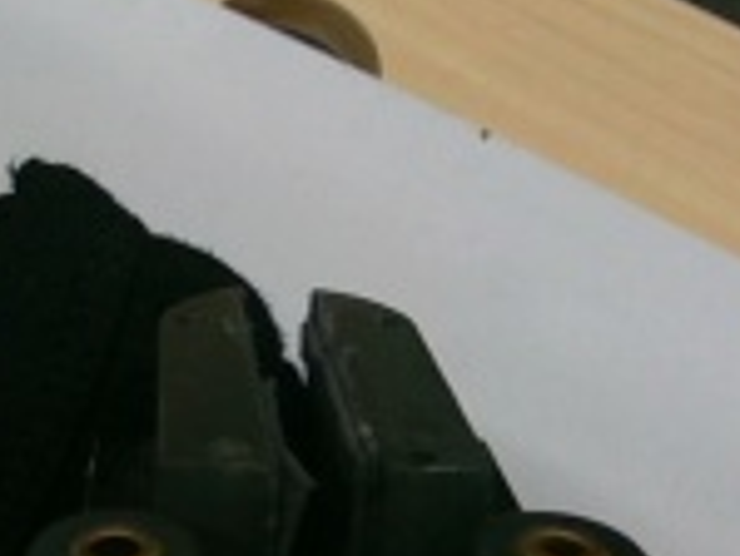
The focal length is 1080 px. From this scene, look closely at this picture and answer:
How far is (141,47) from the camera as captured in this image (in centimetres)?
25.3

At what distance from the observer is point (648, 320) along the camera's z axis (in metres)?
0.25

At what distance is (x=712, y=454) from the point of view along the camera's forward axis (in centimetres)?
24.4

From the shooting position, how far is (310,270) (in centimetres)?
23.7

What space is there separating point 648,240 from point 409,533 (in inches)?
7.83

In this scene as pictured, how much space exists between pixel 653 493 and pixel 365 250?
0.08 metres

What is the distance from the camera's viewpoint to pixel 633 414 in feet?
0.80

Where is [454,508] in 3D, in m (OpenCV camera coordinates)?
(0.006, 0.016, 0.076)

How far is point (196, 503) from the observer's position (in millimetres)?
74

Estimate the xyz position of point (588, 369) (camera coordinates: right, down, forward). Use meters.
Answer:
(0.046, 0.020, 0.245)

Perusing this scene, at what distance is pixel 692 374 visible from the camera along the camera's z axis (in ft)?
0.82

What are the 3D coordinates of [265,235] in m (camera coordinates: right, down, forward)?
(-0.024, -0.009, 0.238)

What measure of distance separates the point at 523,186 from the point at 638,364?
48mm

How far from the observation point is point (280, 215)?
24.1cm

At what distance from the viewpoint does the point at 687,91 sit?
1.062 feet
